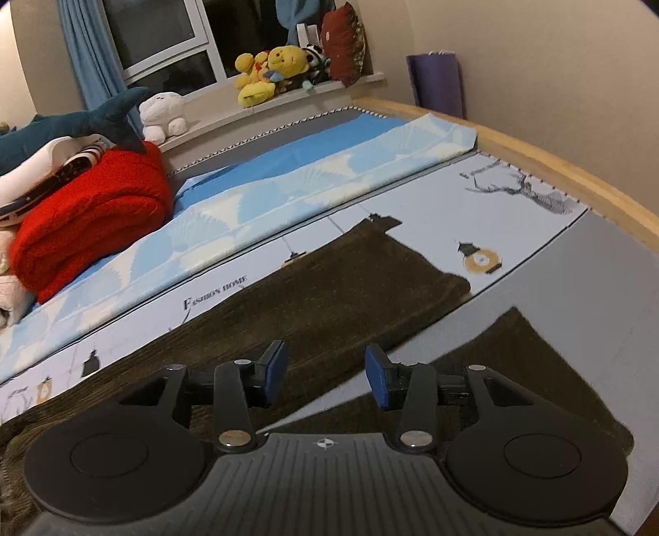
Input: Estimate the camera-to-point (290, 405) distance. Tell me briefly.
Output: Looking through the camera, point (290, 405) is about 314 millimetres away.
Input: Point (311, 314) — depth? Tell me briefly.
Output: Looking through the camera, point (311, 314) is about 413 millimetres away.
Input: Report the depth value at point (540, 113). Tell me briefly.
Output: The depth of point (540, 113) is 768 millimetres.
